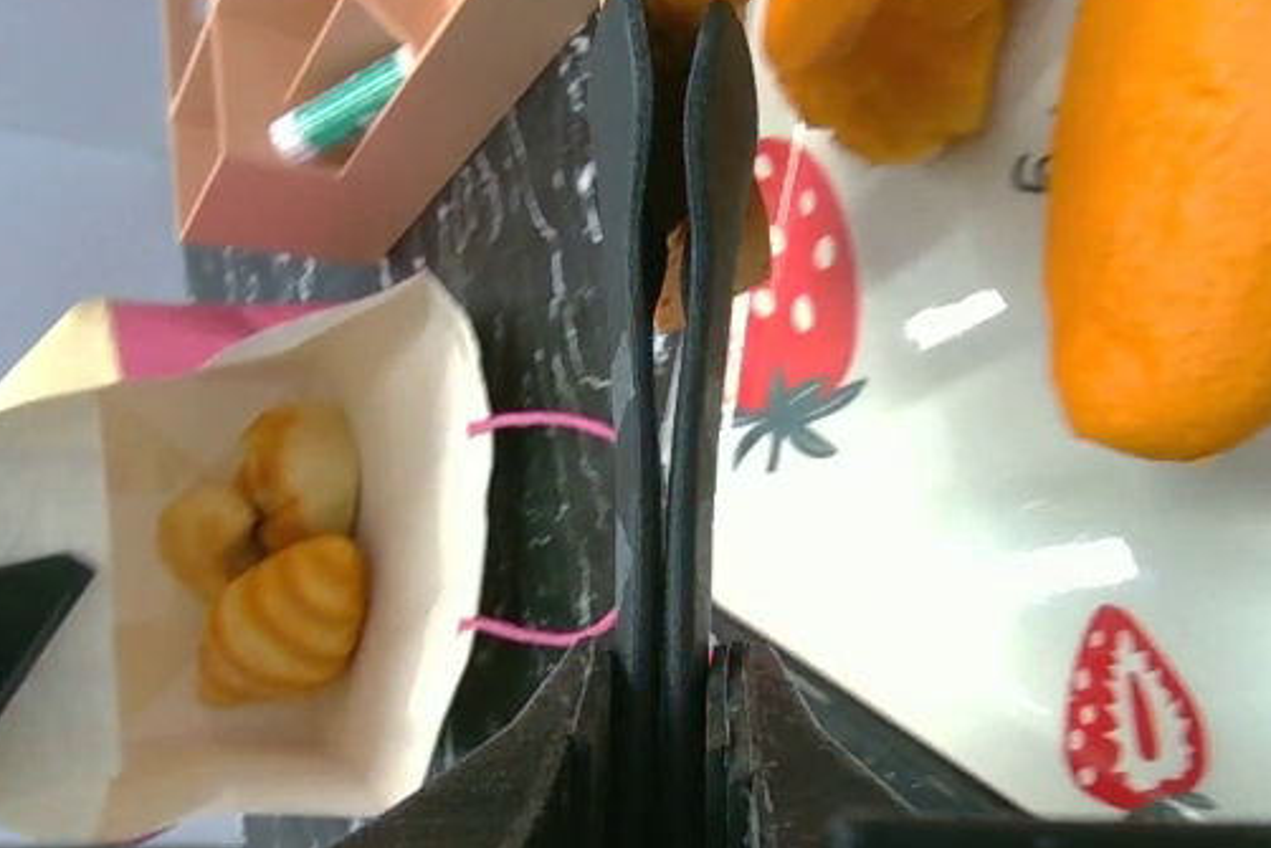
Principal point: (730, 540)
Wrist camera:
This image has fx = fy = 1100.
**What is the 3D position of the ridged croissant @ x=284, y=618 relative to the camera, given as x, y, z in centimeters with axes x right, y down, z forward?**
[-20.0, 3.5, 49.2]

